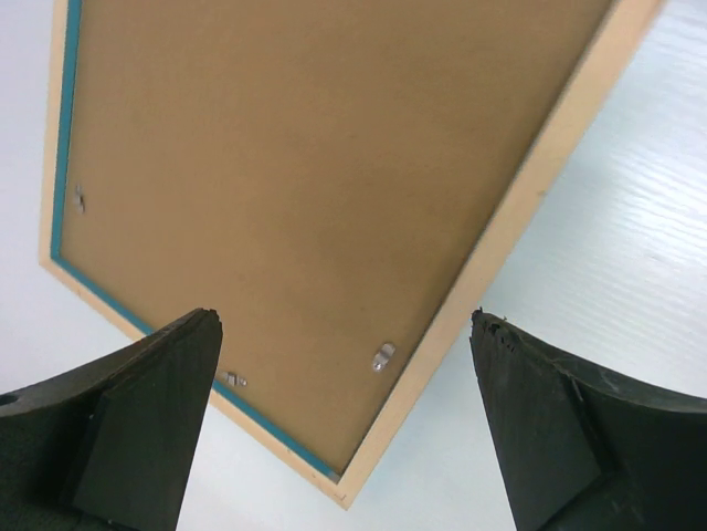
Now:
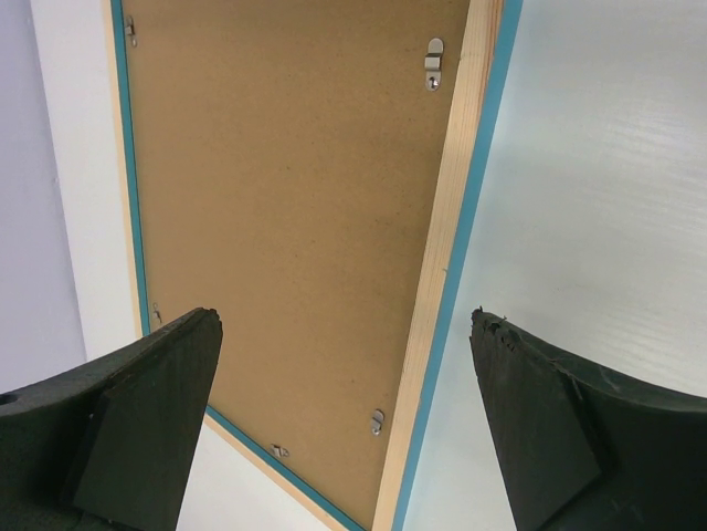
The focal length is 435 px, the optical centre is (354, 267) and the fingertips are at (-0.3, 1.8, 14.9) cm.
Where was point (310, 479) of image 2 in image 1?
[272, 412]
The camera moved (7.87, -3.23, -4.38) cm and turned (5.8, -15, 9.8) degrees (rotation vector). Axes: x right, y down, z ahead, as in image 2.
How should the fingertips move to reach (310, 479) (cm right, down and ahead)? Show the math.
In image 1: (272, 412)
Lens distortion: small
With the camera's turn undone = (272, 412) rotated by (-5.8, 15, -9.8) degrees = (416, 464)
Shift in x = 416 - 310 = 106 px
Pixels from centre = 416 - 354 = 62 px
Depth = (focal length * move right - pixels from centre * move ahead) / shift = (435 * 7.87 - 62 * (-4.38)) / 106 = (3423.45 - (-271.56)) / 106 = 3695.01 / 106 = 34.9 cm
Right of the camera = (x - centre x) * depth / focal length = (310 - 354) * 34.9 / 435 = -3.5 cm
Down from the camera = (y - centre y) * depth / focal length = (479 - 267) * 34.9 / 435 = 17.0 cm
Offset = (right, down, depth) - fingertips = (-3.5, 17.0, 34.9) - (-0.3, 1.8, 14.9) = (-3.2, 15.2, 20.0) cm
Is that point where the fingertips would close? no
